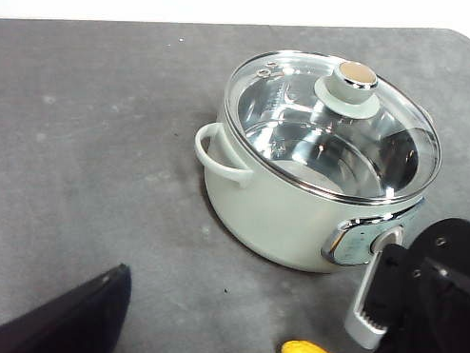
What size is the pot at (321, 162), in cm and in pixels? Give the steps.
True size ≈ 21.3 cm
Edges: (223, 106), (410, 219)
Size in pixels = √((410 - 223)² + (219 - 106)²) = 218 px
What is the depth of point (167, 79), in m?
0.649
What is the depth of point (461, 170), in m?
0.692
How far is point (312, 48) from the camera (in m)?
0.832
